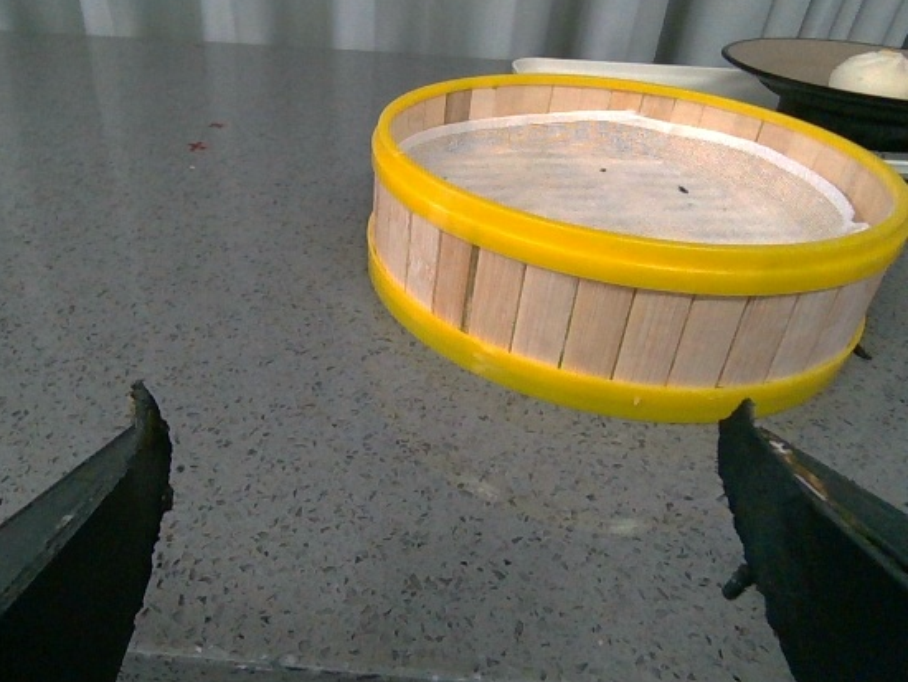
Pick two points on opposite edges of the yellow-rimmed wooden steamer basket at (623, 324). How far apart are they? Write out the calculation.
Physical span: about 18.3 cm
Opposite edges: (374, 213), (878, 284)
Span in pixels = sqrt((878 - 374)^2 + (284 - 213)^2) = 509 px
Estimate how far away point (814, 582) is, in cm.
7.9
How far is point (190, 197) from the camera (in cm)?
37.7
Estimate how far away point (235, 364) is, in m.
0.25
